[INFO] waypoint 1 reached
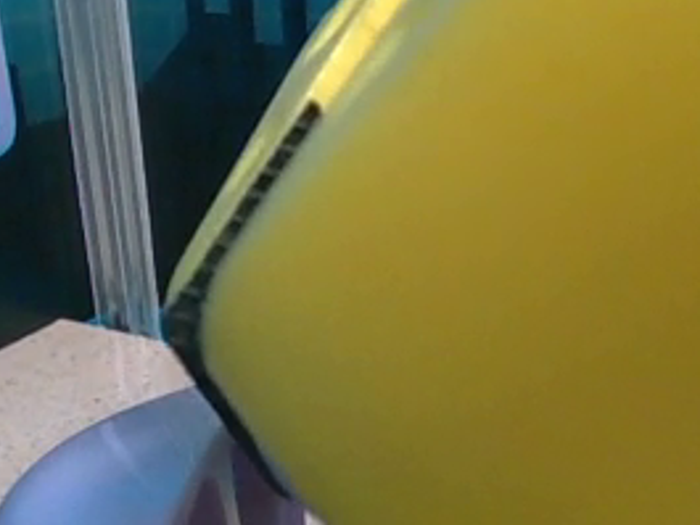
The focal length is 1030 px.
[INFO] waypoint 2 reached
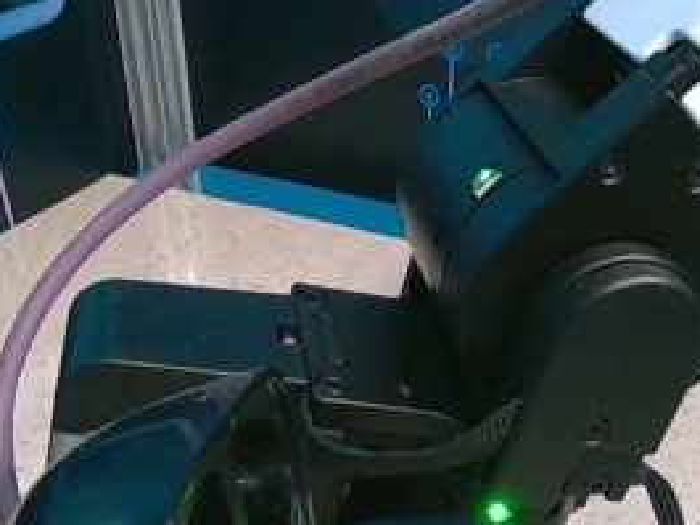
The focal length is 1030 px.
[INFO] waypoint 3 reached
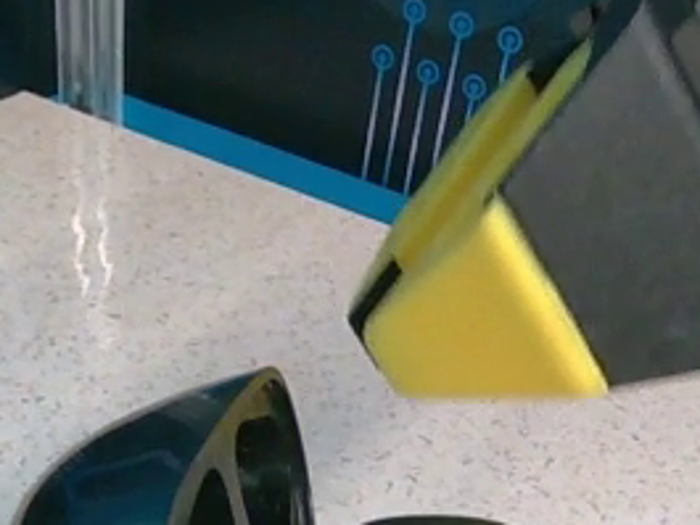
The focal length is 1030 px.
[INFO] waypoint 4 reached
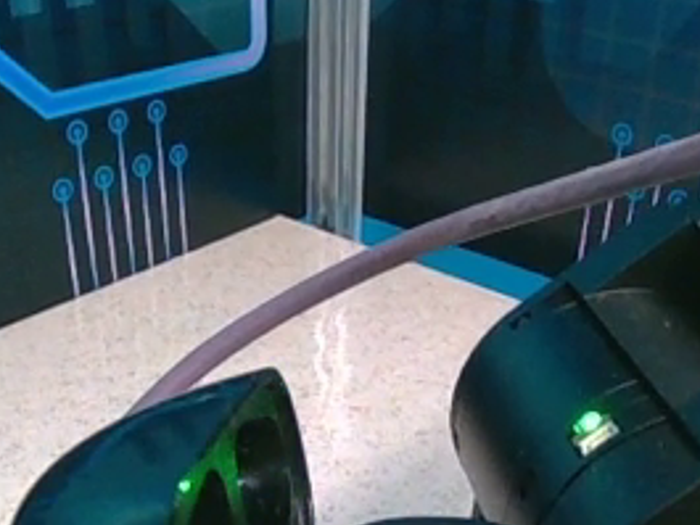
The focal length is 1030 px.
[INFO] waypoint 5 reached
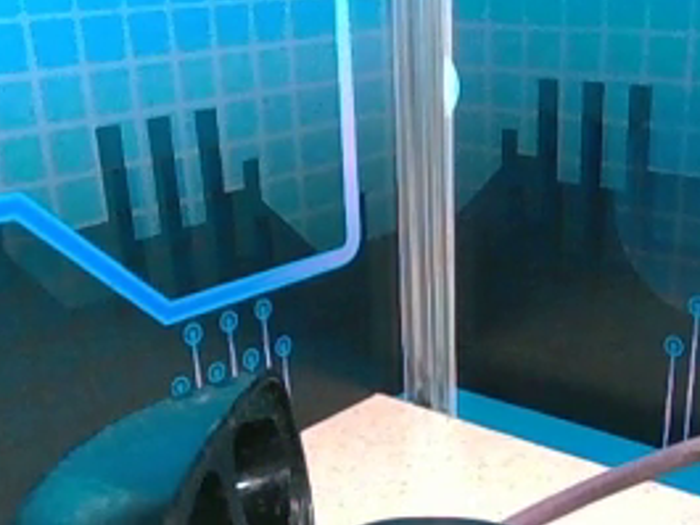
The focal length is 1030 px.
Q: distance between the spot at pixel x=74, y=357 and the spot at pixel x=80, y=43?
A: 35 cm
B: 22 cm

B

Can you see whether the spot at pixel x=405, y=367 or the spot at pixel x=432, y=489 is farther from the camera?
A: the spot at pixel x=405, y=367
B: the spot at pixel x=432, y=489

A

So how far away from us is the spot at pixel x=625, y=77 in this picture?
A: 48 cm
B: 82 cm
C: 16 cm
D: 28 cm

B

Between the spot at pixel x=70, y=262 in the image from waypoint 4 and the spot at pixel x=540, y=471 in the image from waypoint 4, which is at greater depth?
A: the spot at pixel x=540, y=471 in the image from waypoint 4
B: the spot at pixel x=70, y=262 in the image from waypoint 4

B

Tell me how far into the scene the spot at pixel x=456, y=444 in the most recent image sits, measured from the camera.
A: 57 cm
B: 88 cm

B

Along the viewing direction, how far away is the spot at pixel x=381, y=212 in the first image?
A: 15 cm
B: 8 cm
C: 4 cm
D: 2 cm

C

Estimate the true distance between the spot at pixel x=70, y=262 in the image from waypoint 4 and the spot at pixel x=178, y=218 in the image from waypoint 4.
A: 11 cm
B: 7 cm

A

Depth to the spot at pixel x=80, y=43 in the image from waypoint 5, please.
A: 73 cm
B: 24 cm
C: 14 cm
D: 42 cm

A

